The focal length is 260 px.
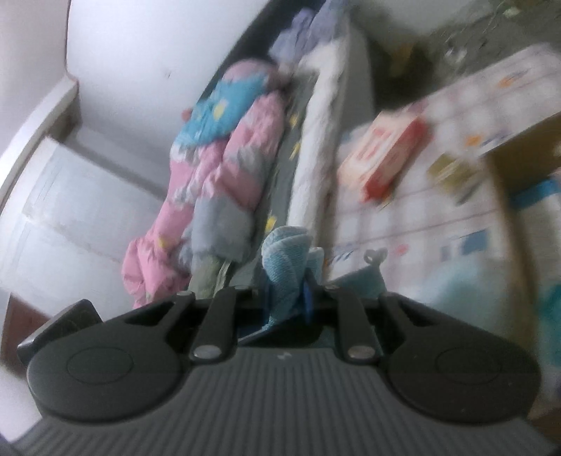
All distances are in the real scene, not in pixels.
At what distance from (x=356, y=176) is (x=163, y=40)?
2.402m

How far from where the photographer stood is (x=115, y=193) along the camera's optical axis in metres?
2.763

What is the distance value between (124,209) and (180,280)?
2.135 m

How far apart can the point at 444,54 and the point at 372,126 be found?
42.26 inches

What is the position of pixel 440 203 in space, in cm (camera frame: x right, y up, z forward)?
(23.6, 1.5, 34.4)

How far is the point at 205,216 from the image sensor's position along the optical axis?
2.581 feet

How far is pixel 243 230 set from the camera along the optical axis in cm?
81.6

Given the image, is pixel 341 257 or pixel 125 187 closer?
pixel 341 257

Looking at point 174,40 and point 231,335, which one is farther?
point 174,40

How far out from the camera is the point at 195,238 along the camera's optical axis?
785 millimetres

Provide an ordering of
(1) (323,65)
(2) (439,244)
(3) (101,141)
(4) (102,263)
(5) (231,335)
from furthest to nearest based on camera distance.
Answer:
1. (3) (101,141)
2. (4) (102,263)
3. (1) (323,65)
4. (2) (439,244)
5. (5) (231,335)

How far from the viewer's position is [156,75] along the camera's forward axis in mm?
2224

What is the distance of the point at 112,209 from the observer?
268.3 centimetres

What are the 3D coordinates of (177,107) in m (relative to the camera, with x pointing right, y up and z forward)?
(-1.214, 1.206, 2.598)

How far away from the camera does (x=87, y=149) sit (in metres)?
2.951

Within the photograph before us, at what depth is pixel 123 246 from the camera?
8.643ft

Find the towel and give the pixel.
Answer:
(286, 259)

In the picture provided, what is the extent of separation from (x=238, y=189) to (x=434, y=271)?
705mm
